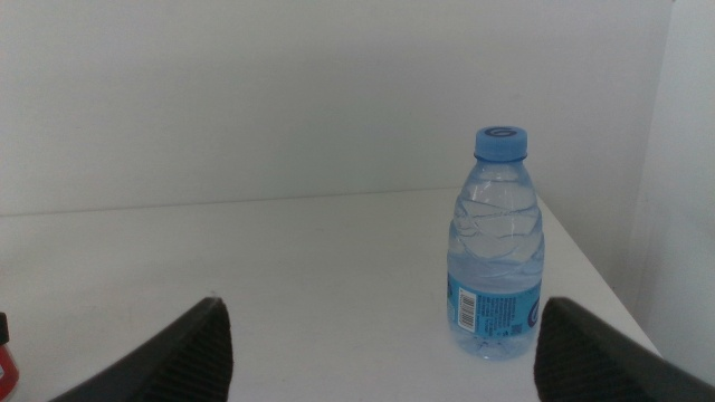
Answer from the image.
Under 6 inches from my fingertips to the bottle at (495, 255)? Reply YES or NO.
NO
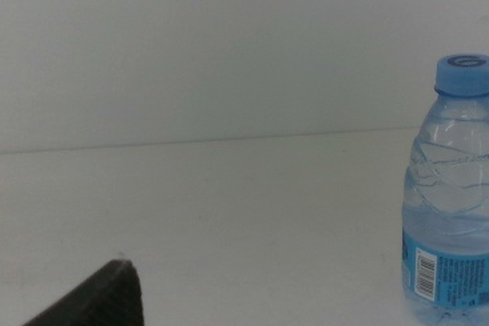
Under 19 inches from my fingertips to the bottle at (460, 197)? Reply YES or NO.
YES
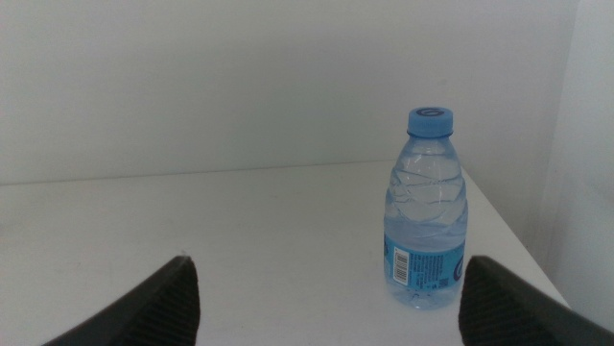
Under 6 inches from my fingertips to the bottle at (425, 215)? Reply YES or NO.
NO
